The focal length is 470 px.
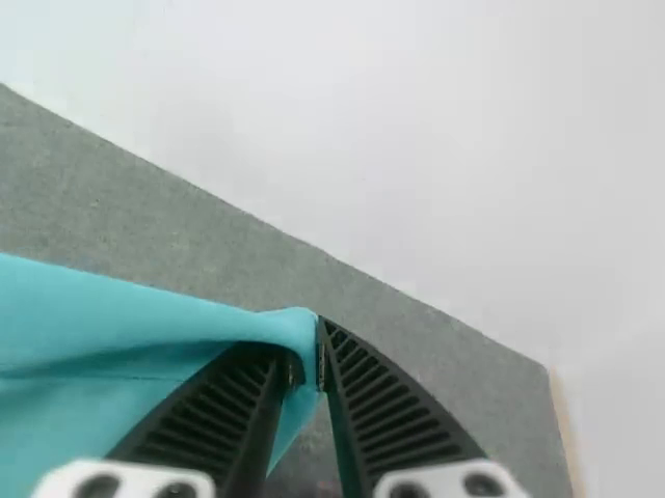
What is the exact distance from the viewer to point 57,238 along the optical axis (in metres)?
0.451

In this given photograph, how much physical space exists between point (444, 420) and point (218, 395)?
4.6 cm

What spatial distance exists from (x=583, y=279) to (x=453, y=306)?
0.170m

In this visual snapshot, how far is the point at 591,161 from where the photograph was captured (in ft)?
1.631

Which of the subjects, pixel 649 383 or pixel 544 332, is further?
pixel 544 332

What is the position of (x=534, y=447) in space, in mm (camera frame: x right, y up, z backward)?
(240, -248, -587)

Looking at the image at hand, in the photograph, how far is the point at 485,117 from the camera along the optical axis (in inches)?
19.04

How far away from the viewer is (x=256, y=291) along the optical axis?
1.728 ft

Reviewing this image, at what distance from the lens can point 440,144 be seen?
1.681ft

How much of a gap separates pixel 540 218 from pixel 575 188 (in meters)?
0.051

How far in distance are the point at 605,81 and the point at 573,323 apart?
0.348m

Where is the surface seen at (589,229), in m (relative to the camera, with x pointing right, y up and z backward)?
(0.291, 0.023, -0.555)

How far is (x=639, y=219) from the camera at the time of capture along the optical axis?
0.533 m

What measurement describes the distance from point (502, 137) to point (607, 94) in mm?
101

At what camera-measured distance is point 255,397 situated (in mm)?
99

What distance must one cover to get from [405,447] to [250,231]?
0.518 metres

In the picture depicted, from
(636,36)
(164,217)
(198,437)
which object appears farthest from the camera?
(164,217)

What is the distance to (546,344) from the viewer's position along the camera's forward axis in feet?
2.278

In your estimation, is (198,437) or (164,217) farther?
(164,217)

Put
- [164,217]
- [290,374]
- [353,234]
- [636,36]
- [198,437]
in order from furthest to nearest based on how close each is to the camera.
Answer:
1. [353,234]
2. [164,217]
3. [636,36]
4. [290,374]
5. [198,437]

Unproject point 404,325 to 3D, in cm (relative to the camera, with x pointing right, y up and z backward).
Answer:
(8.1, -9.9, -61.2)

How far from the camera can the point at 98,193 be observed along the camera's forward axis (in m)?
0.508
